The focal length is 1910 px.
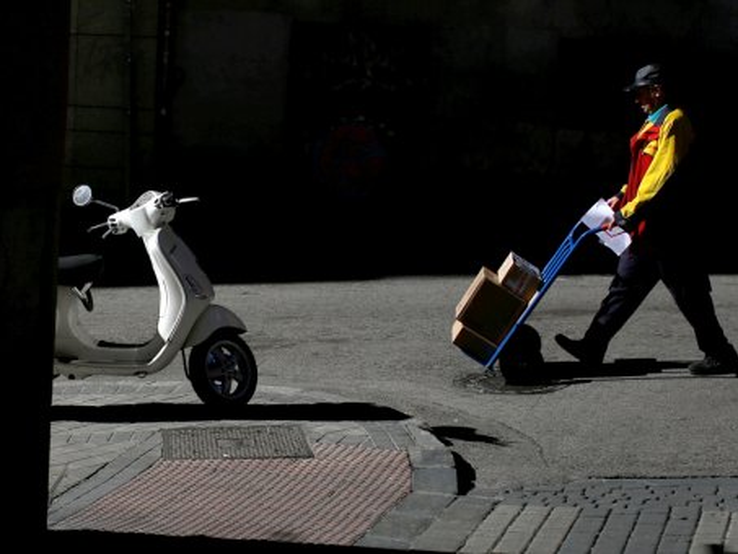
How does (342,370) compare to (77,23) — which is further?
(77,23)

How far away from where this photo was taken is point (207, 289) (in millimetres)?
10375

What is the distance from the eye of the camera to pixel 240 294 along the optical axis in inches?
585

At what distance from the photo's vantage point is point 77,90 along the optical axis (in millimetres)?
19972

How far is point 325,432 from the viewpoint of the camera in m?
9.65

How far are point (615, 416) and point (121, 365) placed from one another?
8.72 ft

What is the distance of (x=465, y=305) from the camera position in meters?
11.1

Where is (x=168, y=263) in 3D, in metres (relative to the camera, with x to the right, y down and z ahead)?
(-1.09, -0.08, 10.41)

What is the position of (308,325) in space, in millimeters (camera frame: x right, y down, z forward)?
(-419, 334, 13307)

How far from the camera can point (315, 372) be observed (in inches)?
458

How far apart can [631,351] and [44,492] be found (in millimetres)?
6052

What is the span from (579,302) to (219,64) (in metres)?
7.22

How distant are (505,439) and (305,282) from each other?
235 inches

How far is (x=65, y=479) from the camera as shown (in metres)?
8.55

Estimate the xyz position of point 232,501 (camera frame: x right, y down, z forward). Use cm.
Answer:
(-59, 97, 824)

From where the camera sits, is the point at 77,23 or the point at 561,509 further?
the point at 77,23

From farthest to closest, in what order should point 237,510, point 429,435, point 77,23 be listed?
point 77,23 → point 429,435 → point 237,510

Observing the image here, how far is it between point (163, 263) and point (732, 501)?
3.59 m

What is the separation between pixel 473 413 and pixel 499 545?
297 cm

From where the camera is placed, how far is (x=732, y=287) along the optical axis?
50.3ft

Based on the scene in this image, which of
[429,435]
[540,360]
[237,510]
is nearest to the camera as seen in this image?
[237,510]

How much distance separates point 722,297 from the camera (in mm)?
14739

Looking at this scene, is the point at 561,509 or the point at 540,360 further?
the point at 540,360
